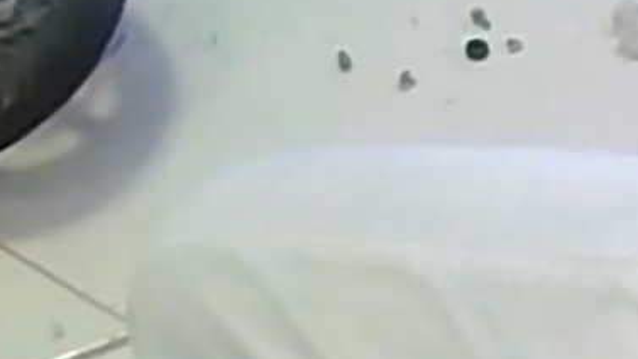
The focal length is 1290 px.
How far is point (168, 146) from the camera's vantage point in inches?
44.11

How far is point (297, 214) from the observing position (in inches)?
18.63

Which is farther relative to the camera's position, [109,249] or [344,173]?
[109,249]

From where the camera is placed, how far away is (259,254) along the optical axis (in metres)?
0.462

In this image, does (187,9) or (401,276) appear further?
(187,9)

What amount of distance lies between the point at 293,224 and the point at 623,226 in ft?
0.397

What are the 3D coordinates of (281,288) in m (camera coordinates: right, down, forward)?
(-0.013, 0.038, 0.448)

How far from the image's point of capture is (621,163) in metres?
0.444

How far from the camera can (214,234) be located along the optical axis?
479 millimetres

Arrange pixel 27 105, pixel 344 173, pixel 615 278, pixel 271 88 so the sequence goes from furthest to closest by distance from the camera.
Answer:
pixel 271 88, pixel 27 105, pixel 344 173, pixel 615 278

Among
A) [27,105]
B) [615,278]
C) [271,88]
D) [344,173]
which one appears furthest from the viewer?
[271,88]

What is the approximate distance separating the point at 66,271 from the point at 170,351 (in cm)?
55.7

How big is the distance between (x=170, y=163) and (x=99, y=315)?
0.175 m

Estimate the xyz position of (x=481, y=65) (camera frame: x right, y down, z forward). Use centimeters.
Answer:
(14.2, -10.0, 114.4)

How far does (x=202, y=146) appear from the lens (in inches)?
44.28

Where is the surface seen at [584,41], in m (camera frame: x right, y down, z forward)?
(0.232, -0.121, 1.146)

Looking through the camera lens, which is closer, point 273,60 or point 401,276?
point 401,276

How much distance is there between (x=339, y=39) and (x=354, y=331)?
754 millimetres

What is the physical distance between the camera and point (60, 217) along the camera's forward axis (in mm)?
1075

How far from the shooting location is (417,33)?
3.923ft

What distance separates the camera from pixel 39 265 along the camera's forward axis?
1.037 m

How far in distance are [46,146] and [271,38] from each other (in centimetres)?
23.0

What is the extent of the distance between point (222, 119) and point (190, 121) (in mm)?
28
